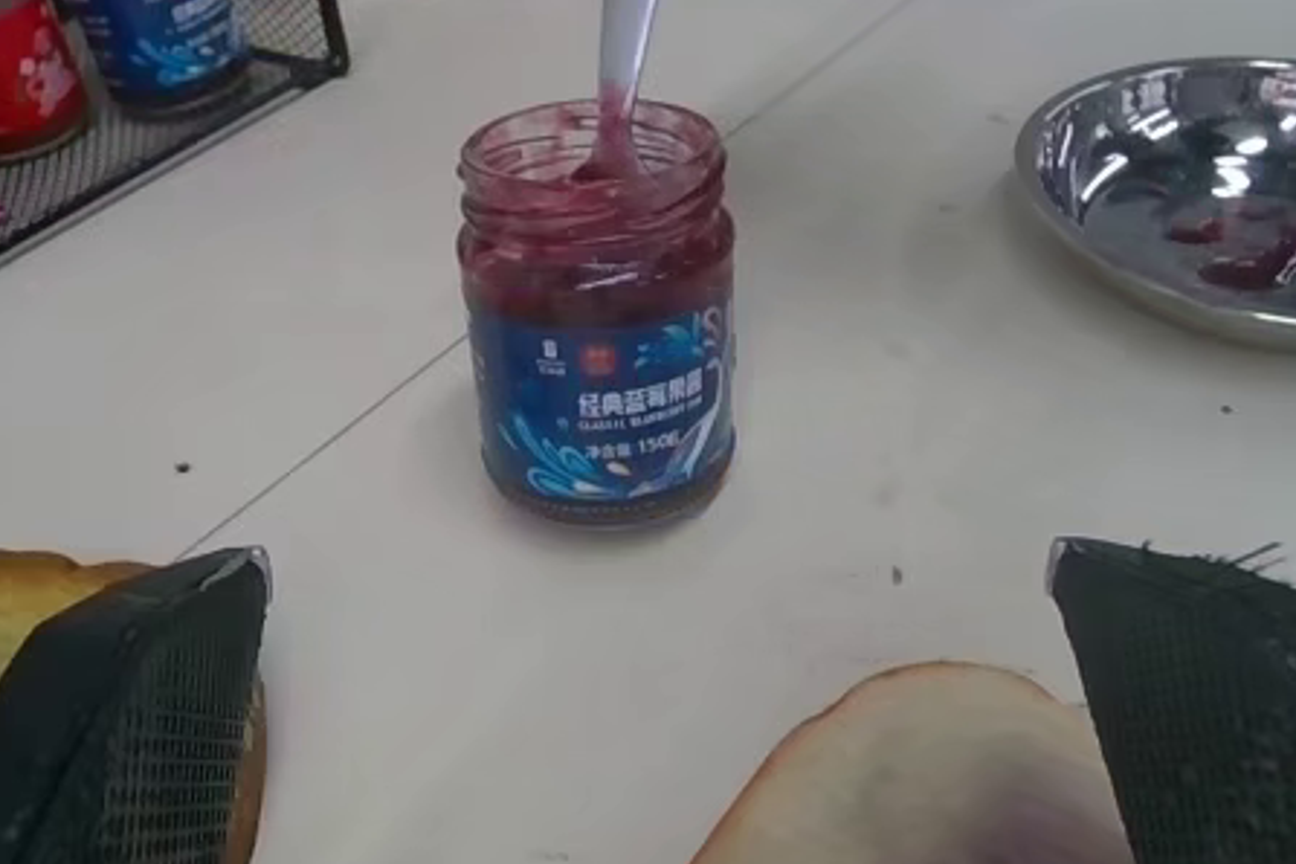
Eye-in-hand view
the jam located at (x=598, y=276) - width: 53 millimetres.
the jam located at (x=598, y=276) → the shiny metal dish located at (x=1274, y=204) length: 229 millimetres.
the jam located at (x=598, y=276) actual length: 87 millimetres.
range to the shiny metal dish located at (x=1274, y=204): 324 millimetres.
